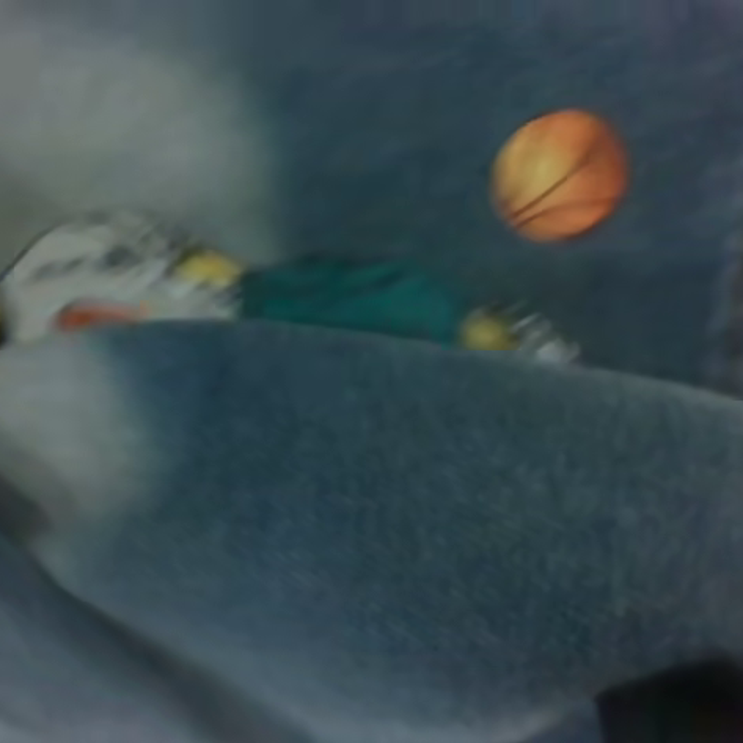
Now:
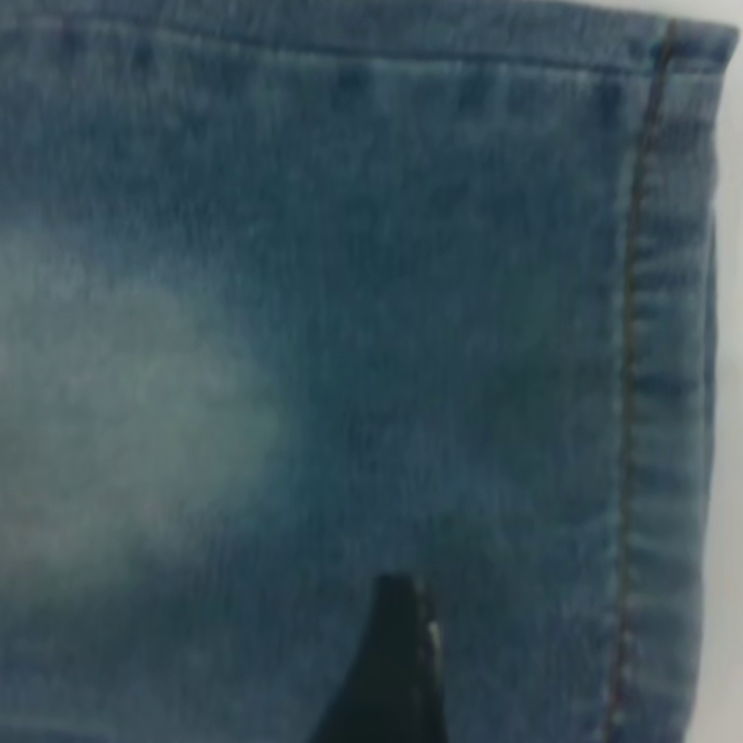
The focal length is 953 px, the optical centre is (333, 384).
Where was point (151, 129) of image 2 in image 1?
out of view
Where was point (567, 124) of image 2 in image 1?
out of view
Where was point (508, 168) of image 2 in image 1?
out of view
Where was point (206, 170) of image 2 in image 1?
out of view
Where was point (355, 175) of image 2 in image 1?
out of view
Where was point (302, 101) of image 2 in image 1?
out of view
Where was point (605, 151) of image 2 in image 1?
out of view
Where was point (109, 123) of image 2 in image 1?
out of view
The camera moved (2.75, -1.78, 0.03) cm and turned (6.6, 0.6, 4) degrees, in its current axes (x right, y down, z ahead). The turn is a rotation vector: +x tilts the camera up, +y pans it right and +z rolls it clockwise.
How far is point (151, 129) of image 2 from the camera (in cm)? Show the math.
In image 1: out of view, so can't triangulate
Depth ≈ 22.6 cm
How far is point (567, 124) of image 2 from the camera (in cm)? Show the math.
In image 1: out of view, so can't triangulate
Depth ≈ 21.9 cm
